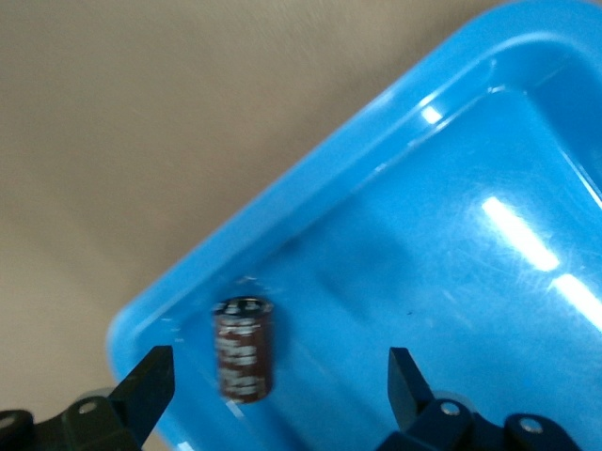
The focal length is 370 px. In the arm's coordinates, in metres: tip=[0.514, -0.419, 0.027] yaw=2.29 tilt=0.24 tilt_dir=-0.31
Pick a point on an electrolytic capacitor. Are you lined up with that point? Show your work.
Electrolytic capacitor: at (243, 349)
Spot straight below the gripper: (296, 334)
Offset right in the image ~ -0.018 m
Offset up in the image ~ 0.007 m (as if seen from straight overhead; perspective puts the point's pixel below the landing spot)
Image right, in the arm's axes = (cos(yaw), sin(yaw)) = (cos(2.29), sin(2.29)) = (-0.659, 0.752)
Image up, in the arm's axes = (-sin(yaw), cos(yaw)) = (-0.752, -0.659)
Move = offset right * image right + offset up * image up = -0.018 * (-0.659, 0.752) + 0.007 * (-0.752, -0.659) = (0.007, -0.018) m
Goal = tip + move = (0.514, -0.419) + (0.007, -0.018) = (0.521, -0.437) m
Length of the move = sqrt(0.007**2 + (-0.018)**2) = 0.019 m
Lined up (within 0.02 m)? 0.019 < 0.02, so yes
